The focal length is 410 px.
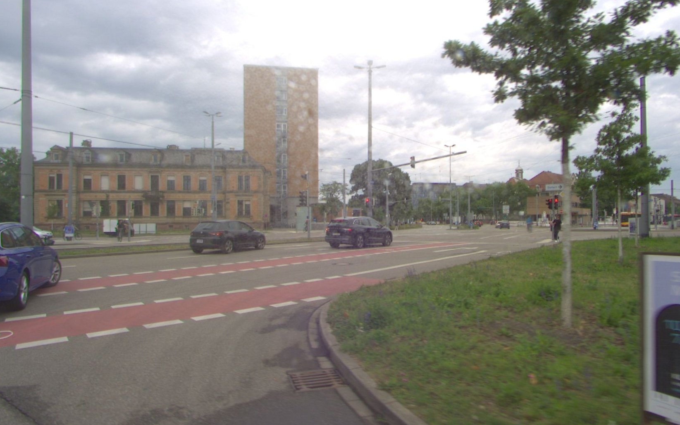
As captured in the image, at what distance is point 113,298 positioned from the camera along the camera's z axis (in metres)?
8.04

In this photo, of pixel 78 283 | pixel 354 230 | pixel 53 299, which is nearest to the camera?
pixel 53 299

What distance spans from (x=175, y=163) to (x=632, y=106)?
240ft

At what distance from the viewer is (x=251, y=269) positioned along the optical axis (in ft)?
40.9

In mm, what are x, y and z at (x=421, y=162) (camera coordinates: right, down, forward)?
(6218, -3640, 30695)

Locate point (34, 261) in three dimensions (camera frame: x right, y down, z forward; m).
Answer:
(-5.67, 0.88, 7.74)

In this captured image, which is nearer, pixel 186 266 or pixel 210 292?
pixel 210 292

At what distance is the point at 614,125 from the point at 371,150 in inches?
855

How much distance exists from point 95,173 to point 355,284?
2868 inches

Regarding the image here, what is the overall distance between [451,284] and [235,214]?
66119mm

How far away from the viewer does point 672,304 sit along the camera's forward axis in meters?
6.60

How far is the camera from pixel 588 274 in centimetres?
1069

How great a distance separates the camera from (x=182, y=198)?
70.7 meters

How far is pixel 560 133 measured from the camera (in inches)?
200

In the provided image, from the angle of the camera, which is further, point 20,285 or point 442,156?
point 442,156

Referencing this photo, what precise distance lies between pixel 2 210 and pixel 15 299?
8327 centimetres

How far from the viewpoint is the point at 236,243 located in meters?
18.1

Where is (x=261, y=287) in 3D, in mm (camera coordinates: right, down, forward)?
(-1757, 1628, 9219)

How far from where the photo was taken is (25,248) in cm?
746

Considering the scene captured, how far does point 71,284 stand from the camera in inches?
386

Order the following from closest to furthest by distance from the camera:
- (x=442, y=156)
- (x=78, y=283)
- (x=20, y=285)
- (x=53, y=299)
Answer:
(x=20, y=285) → (x=53, y=299) → (x=78, y=283) → (x=442, y=156)

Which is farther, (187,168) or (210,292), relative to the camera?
(187,168)

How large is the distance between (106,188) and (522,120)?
7615 cm
